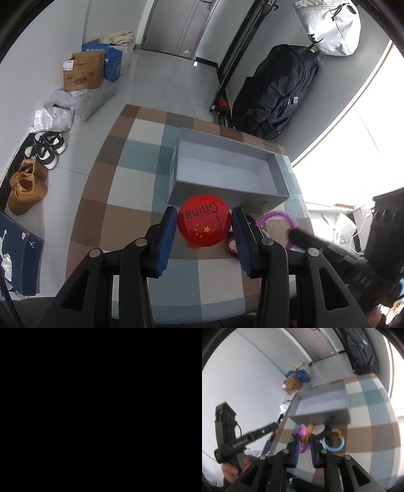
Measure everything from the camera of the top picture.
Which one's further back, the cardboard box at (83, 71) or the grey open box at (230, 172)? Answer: cardboard box
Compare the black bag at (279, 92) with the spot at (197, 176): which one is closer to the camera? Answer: spot at (197, 176)
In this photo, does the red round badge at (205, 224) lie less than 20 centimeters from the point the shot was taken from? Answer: Yes
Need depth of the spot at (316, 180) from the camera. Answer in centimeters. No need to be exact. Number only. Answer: 60
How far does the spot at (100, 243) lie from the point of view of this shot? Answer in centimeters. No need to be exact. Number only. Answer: 15
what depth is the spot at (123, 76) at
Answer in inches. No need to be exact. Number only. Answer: 47
